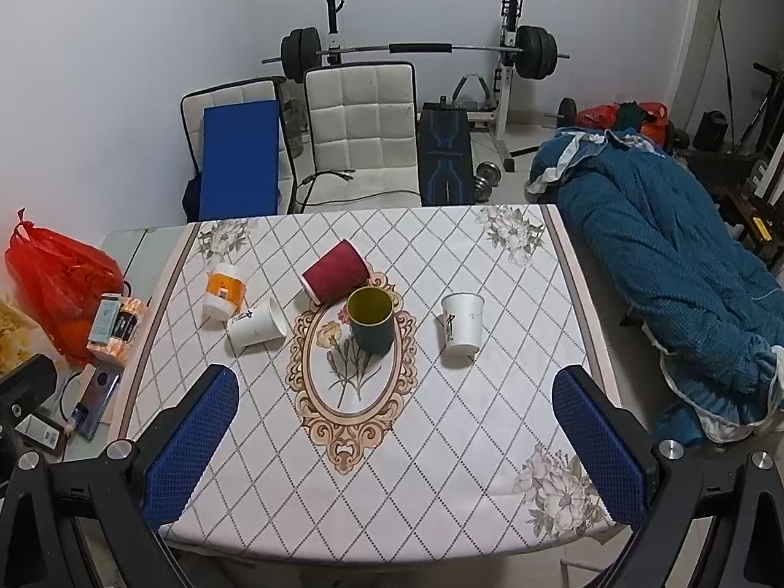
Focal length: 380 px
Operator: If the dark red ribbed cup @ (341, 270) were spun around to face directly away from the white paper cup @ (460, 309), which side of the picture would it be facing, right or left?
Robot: left
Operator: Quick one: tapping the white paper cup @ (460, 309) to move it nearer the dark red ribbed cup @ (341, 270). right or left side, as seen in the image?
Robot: right
